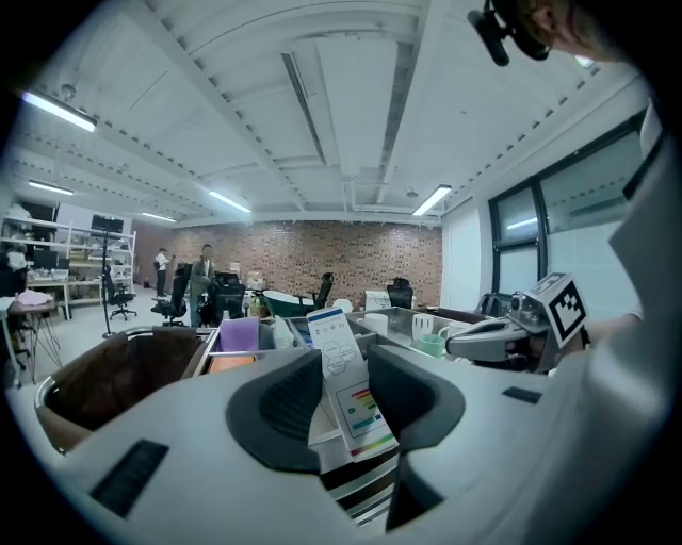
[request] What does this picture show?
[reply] It shows a wide-angle view from a gripper with a white printed item between its black jaws, in a large office-like room.
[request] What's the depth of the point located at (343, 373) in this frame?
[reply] 0.10 metres.
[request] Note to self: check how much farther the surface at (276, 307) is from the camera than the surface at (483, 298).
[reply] 1.18 metres.
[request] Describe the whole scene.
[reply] A gripper with black jaws is in the foreground, with a white printed item between them and a table of containers and cups beyond. Behind it is a large room with office chairs, shelves, a brick-patterned wall and a white ceiling with strip lights. A couple of people are standing in the background, and part of another person is visible close by on the right.
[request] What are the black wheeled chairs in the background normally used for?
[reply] They are normally used for sitting on, usually at a desk.
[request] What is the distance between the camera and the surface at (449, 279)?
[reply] 3.49 metres.
